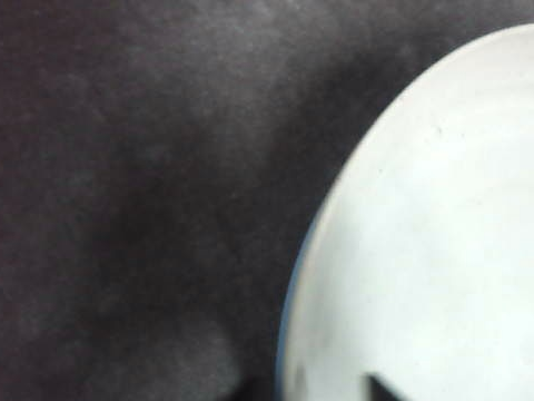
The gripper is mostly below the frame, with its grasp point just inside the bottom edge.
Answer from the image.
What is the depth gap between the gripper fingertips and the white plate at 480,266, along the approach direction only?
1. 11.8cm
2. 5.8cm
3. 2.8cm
2
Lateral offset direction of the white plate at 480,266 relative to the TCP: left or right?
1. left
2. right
2
